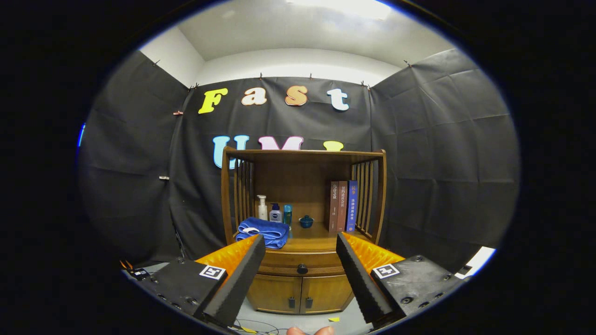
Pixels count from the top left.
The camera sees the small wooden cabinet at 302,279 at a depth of 17.1 inches.
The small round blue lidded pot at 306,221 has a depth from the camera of 27.2 inches.
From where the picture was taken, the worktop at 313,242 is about 21.2 inches away.
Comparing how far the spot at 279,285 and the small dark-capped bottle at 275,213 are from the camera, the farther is the small dark-capped bottle at 275,213.
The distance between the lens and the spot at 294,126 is 47.0 inches.
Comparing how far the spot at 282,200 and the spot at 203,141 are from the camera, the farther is the spot at 203,141.
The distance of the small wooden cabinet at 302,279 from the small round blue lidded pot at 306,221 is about 12.6 inches.
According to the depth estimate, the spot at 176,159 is 40.0 inches from the camera.
